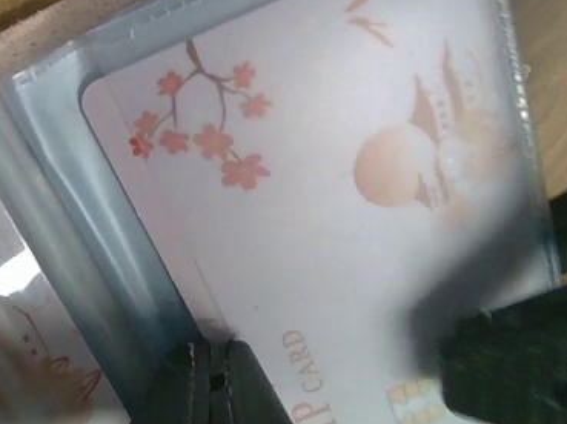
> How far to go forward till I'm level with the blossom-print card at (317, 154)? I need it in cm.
0.8 cm
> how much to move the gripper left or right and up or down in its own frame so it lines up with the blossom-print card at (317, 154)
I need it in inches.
0.6 in to the right; 1.4 in up
